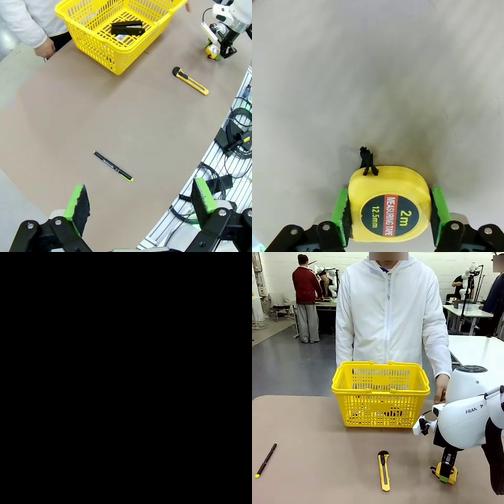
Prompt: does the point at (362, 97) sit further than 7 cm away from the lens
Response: yep

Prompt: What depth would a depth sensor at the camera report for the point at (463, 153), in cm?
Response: 14.0 cm

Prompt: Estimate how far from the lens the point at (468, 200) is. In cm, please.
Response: 15.2 cm

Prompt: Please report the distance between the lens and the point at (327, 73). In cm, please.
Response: 13.3 cm

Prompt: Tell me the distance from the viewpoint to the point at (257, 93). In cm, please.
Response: 14.2 cm

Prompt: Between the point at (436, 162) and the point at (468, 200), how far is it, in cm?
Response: 4.5 cm

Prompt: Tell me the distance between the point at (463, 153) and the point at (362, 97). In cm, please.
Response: 7.7 cm

